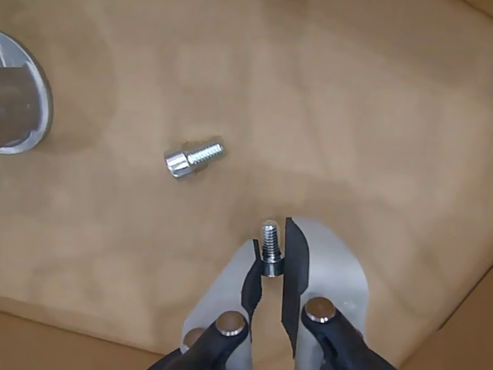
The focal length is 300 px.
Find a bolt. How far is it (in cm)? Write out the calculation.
Pixel: (272, 248)
Edges: (272, 220), (272, 277)
Size in pixels = 277 - 220 = 57 px
Actual size ≈ 2.3 cm
Distance = focal length · actual size / size in pixels = 300 · 2.3 / 57 = 12.1 cm
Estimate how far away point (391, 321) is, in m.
0.17
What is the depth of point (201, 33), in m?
0.11
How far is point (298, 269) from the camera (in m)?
0.10
